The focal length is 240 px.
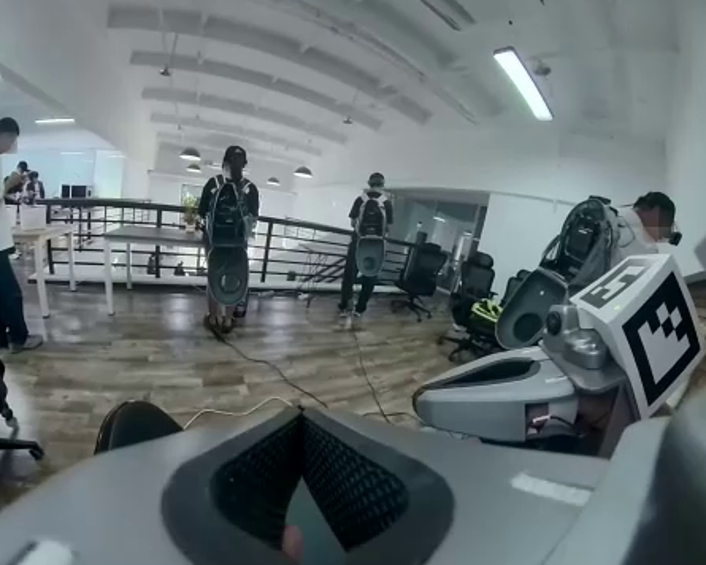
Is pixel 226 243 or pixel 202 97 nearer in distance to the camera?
pixel 226 243

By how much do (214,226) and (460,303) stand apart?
8.179ft

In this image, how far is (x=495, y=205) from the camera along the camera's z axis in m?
3.637

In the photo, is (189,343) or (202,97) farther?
(202,97)

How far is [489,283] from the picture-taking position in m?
2.728

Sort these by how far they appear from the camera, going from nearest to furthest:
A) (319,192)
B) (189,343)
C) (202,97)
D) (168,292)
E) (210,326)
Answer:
(189,343) < (210,326) < (168,292) < (202,97) < (319,192)

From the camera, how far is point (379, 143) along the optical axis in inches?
216.91

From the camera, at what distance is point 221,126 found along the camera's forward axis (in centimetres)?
449.9

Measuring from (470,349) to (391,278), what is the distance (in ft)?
7.057

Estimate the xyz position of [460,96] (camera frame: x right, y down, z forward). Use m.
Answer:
(1.789, -2.850, 3.162)

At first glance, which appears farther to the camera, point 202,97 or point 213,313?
point 202,97

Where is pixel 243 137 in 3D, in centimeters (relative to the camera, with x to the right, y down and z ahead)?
(-250.1, -359.0, 489.8)

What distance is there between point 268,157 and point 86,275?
498.5 centimetres

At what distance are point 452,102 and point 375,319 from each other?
364.3cm

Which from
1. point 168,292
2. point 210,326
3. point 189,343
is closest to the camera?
point 189,343

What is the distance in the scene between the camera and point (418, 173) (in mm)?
4767

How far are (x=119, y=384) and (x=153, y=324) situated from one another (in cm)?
78.6

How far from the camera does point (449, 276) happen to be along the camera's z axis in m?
5.668

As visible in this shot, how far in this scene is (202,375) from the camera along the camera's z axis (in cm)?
128.0

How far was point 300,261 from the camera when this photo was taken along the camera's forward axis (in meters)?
3.418

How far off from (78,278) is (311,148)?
5.767m

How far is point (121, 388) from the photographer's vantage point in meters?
0.894

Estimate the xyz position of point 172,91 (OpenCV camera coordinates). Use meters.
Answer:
(-3.464, -4.068, 3.256)
